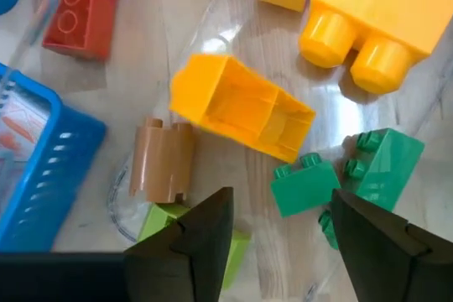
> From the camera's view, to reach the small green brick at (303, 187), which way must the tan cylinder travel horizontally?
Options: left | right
right
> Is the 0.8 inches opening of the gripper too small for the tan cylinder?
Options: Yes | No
Yes
